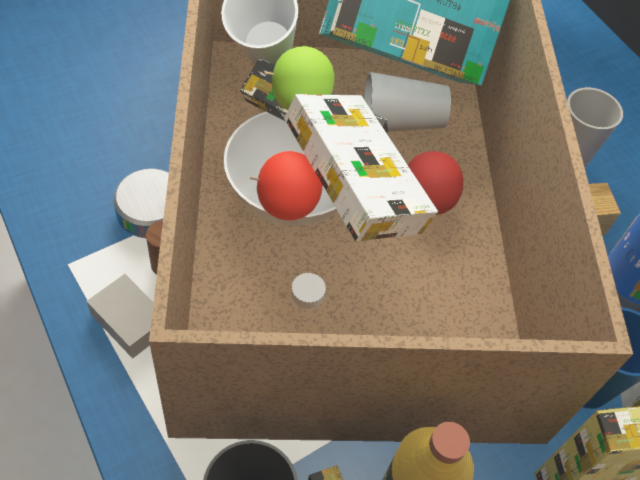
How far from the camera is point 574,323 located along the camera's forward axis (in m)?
0.755

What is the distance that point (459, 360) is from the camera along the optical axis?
26.18 inches

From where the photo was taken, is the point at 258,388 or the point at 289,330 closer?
the point at 258,388

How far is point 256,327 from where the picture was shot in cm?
88.5

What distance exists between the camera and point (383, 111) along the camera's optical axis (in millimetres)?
1007

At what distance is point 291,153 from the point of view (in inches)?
33.79

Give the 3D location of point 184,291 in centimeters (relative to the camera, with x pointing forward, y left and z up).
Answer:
(81.0, 13.9, -5.3)

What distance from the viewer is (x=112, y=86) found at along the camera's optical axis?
3.523ft

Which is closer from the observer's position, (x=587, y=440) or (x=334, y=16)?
(x=587, y=440)

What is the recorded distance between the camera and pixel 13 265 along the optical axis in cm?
191.3

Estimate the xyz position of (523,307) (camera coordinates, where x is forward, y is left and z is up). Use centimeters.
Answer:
(89.8, -23.2, -7.7)

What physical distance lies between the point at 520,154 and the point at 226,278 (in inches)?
14.74

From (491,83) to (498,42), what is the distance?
55 mm

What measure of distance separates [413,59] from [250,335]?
45.1 cm

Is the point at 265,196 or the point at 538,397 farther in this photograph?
the point at 265,196

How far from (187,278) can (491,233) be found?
0.388 m

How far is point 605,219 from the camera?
0.974 meters
